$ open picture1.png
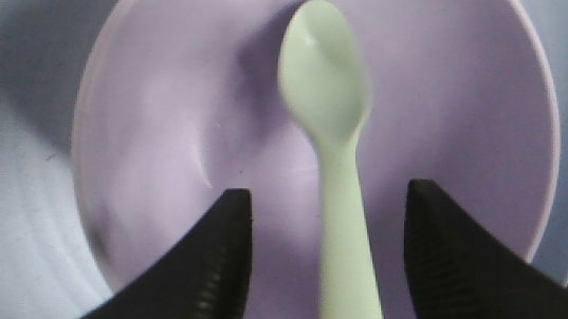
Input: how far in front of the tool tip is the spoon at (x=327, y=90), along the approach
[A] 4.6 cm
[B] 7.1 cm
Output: A
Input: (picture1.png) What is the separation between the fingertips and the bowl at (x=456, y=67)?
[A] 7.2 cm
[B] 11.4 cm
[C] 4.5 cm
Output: A
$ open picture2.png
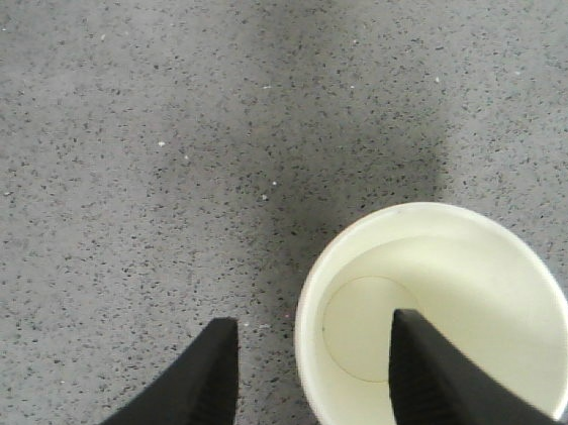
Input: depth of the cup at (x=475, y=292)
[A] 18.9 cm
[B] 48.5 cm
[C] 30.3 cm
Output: A
